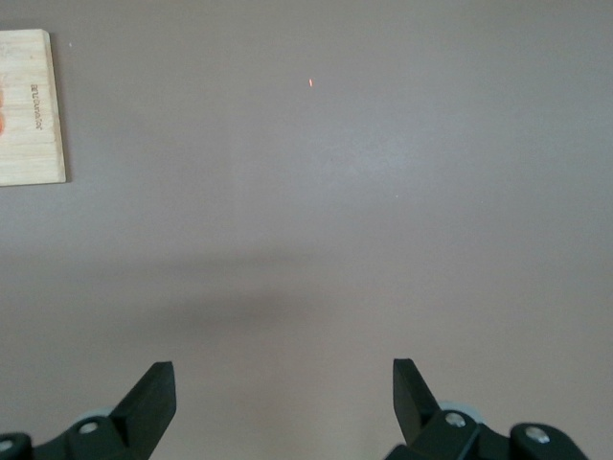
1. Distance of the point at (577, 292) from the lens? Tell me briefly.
About 0.622 m.
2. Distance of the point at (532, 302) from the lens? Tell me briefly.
About 0.625 m.
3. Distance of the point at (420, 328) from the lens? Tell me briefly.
About 0.631 m.
